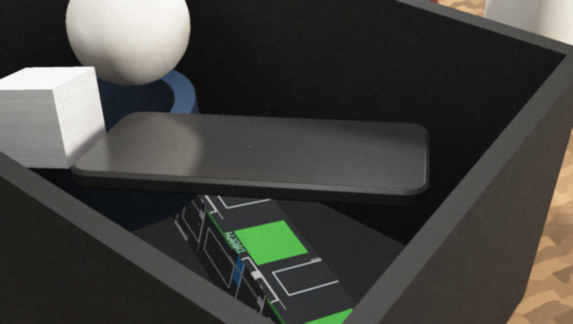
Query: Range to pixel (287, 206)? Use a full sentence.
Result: From the look of it, pixel (287, 206) is 48cm from the camera.
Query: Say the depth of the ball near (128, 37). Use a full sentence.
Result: Along the camera's viewing axis, the ball near (128, 37) is 37cm out.
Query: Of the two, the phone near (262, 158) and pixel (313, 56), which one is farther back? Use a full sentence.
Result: In this photo, of the phone near (262, 158) and pixel (313, 56), the more distant one is pixel (313, 56).
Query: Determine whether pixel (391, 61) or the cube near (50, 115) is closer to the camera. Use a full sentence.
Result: In this photo, of pixel (391, 61) and the cube near (50, 115), the one closer to the camera is the cube near (50, 115).
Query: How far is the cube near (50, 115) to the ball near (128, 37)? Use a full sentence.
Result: In the real scene, the cube near (50, 115) and the ball near (128, 37) are separated by 7cm, point to point.
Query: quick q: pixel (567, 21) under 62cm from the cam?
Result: Yep
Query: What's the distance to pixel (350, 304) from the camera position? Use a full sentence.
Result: Pixel (350, 304) sits 37cm from the camera.
